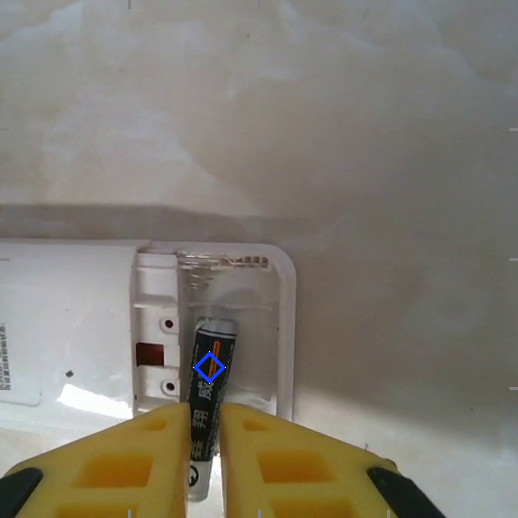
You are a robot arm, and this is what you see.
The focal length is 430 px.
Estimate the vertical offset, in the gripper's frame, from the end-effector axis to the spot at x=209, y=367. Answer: up by 0.7 cm
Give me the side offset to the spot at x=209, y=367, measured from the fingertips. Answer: right by 0.1 cm
